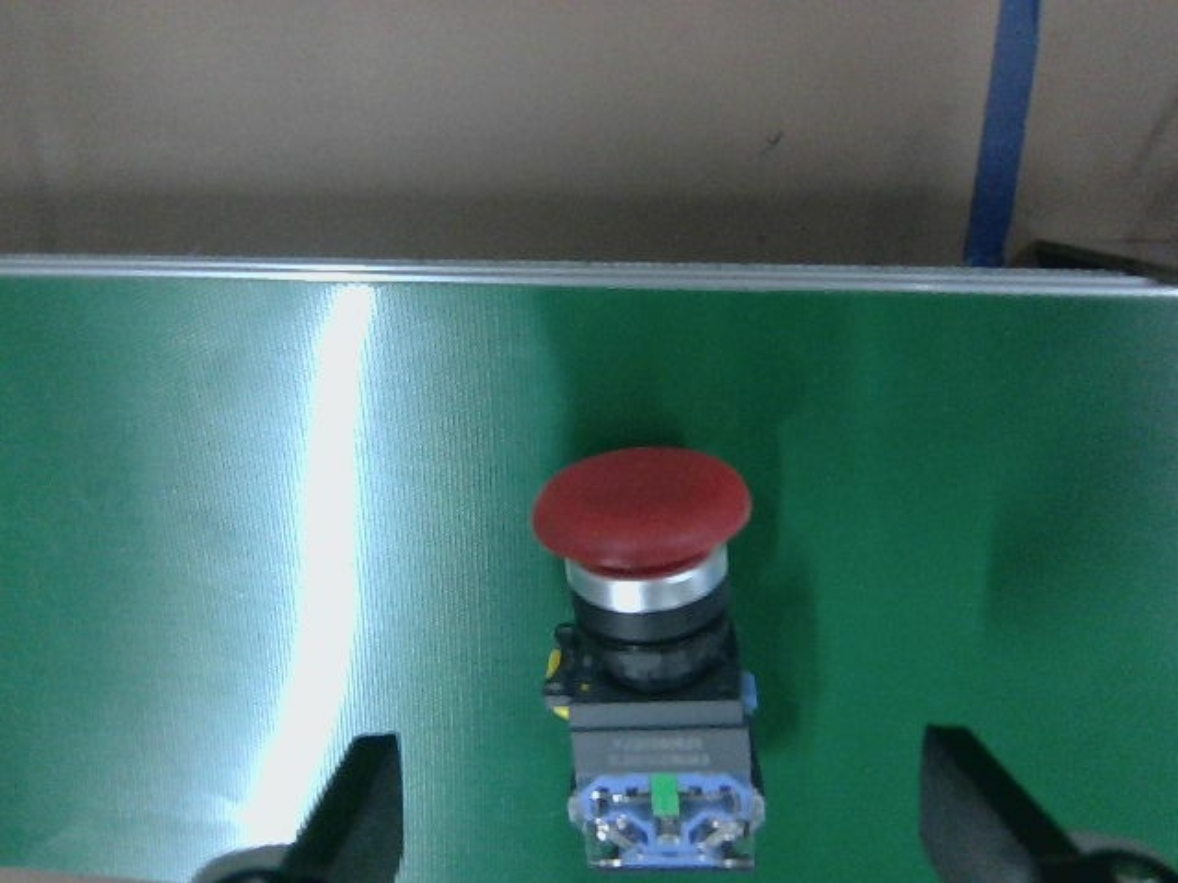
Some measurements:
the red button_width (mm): 38
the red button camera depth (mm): 146
